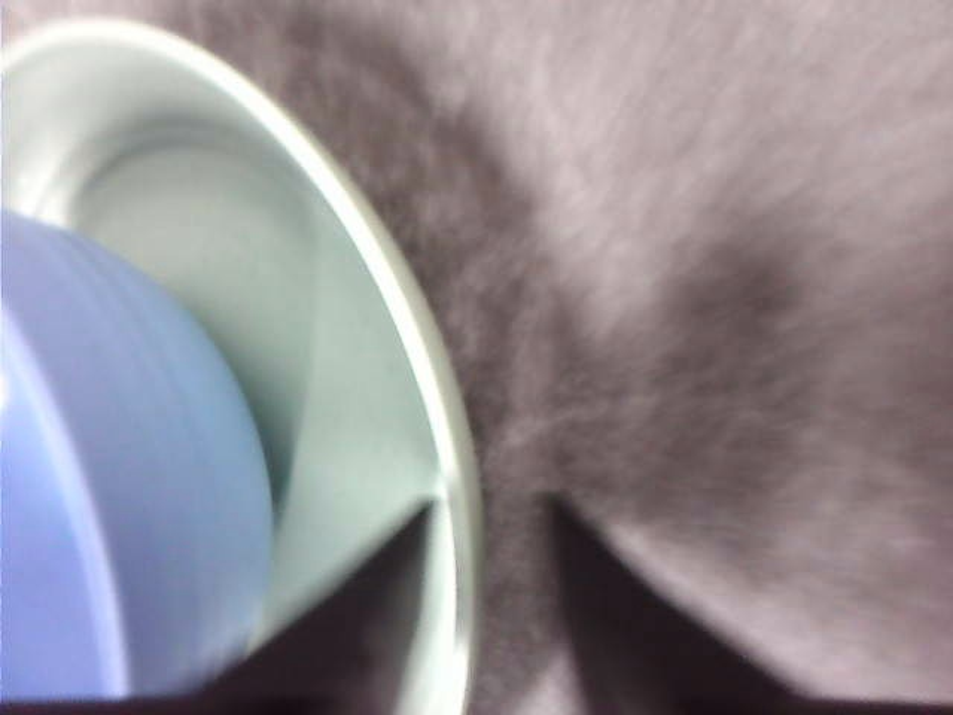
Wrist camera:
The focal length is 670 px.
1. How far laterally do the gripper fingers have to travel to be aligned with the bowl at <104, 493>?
Left by 5.7 centimeters.
